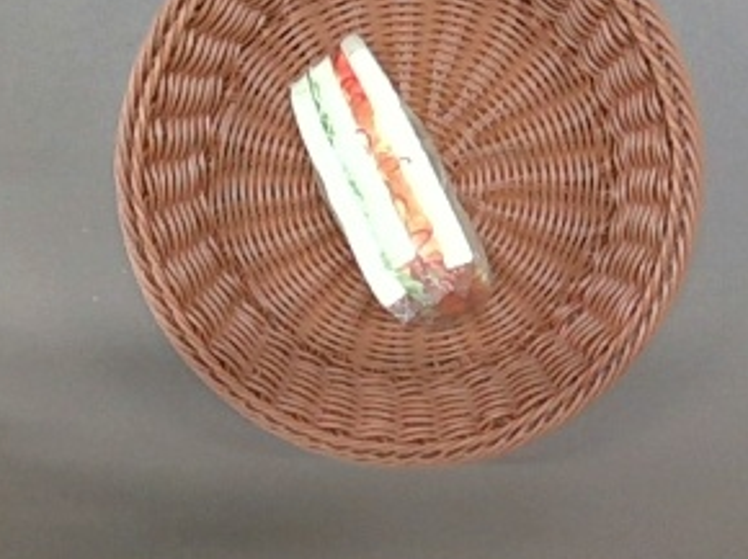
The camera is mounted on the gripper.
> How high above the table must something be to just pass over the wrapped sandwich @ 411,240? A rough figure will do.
13 centimetres
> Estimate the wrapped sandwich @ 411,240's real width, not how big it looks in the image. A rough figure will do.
5 centimetres
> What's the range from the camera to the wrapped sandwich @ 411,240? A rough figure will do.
45 centimetres
